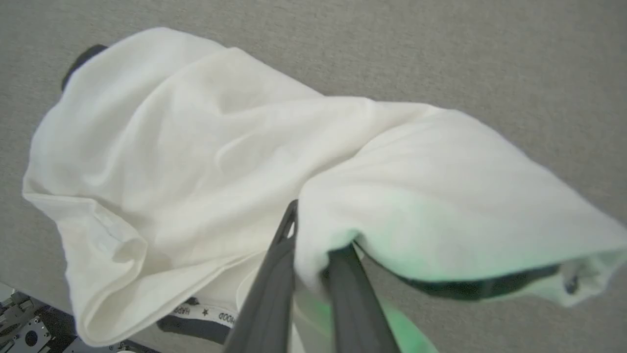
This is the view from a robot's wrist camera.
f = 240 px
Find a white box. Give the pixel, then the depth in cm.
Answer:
I can't spot any white box.
